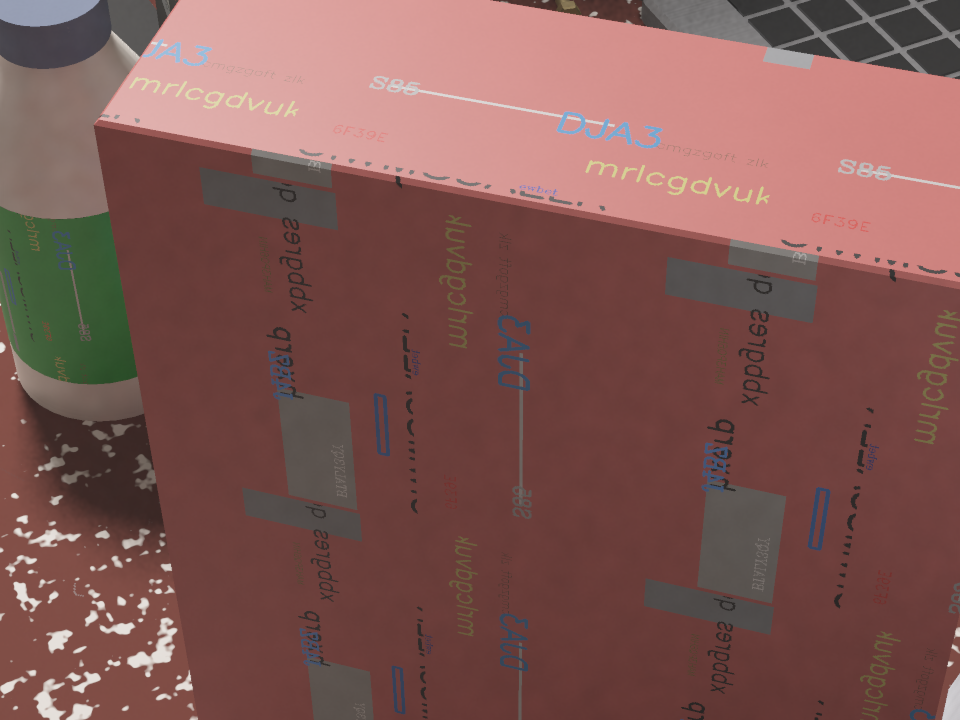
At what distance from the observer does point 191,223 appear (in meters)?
0.382

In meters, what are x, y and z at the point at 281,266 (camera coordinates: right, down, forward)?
(-0.035, -0.017, 0.383)

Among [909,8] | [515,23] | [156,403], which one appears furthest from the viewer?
[909,8]

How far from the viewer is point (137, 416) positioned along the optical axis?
609 millimetres

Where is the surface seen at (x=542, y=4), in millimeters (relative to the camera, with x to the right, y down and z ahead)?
(22, -124, 748)

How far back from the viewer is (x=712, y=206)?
35.4cm

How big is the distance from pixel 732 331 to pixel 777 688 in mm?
95

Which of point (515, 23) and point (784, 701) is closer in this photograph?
point (515, 23)

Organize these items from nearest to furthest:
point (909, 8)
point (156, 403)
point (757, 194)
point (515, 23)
point (757, 194) < point (515, 23) < point (156, 403) < point (909, 8)

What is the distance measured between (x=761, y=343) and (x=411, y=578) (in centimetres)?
10.7

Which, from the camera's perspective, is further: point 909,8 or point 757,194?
point 909,8

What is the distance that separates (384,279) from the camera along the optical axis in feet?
1.238

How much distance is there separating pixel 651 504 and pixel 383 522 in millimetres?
58

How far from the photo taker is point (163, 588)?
565mm

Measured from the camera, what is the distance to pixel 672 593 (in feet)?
1.356

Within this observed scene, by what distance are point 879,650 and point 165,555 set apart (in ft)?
0.756

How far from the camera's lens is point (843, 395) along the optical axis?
36.4 centimetres

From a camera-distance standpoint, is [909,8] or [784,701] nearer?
[784,701]

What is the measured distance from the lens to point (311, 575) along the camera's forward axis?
0.444 metres

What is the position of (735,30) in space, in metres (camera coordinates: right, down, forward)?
(0.085, -0.110, 0.716)

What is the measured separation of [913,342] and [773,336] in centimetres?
2.3

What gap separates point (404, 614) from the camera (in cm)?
44.4

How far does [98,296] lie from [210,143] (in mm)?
216
